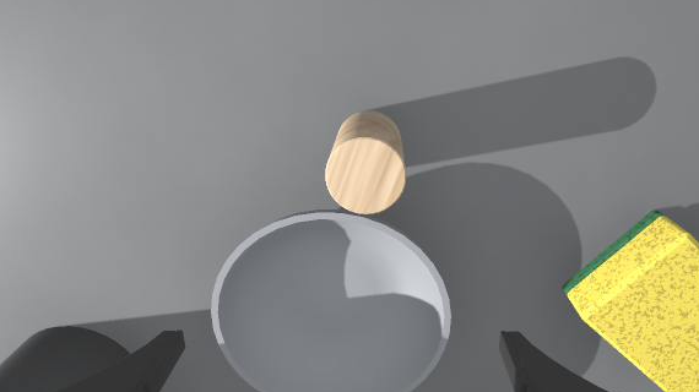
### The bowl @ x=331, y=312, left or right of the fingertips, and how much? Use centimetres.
That's 1.3cm to the left.

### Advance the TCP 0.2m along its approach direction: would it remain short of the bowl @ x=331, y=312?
no

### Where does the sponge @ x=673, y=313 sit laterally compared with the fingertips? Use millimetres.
141mm to the right, more or less.

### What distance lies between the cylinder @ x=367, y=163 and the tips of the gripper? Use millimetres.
Estimated at 62mm.

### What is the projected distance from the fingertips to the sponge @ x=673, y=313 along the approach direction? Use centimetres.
6.9cm more.

